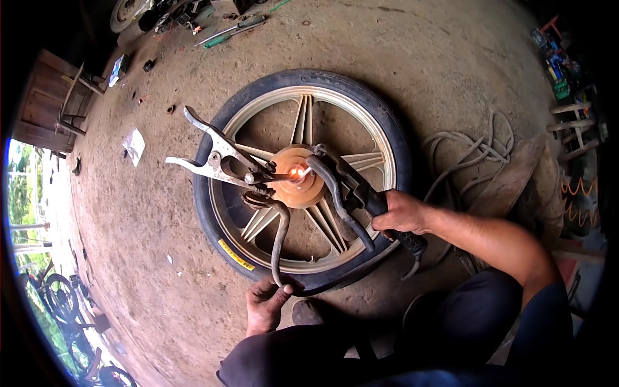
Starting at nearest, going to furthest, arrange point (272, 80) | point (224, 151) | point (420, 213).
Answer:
1. point (224, 151)
2. point (420, 213)
3. point (272, 80)

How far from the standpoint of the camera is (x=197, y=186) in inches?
18.35

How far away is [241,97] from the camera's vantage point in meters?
0.470

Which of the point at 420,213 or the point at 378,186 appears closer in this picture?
the point at 420,213

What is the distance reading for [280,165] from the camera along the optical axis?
45.1 centimetres

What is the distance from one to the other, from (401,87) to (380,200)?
16.47 inches

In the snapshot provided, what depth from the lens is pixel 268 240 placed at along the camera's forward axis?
0.532m

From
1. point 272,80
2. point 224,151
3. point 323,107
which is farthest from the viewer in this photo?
point 323,107

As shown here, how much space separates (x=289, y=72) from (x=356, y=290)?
63.5 cm

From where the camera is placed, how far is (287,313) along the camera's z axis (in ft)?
1.692

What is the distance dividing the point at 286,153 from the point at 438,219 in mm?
350

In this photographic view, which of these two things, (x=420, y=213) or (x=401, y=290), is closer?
(x=420, y=213)

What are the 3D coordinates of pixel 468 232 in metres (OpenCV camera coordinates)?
(0.249, 0.069, 0.238)

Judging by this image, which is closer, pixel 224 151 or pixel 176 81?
pixel 224 151

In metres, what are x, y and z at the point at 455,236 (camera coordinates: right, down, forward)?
(0.236, 0.079, 0.258)

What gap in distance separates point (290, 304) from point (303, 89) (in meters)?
0.600

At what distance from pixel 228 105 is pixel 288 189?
28.9 cm

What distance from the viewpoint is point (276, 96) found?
0.486 metres

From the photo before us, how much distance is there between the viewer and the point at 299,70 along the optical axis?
0.465m

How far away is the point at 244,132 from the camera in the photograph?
1.794ft

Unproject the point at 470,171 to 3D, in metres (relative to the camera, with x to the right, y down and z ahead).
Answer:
(0.521, -0.057, 0.499)

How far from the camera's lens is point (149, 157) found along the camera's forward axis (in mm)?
570

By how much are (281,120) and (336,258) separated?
1.308 feet
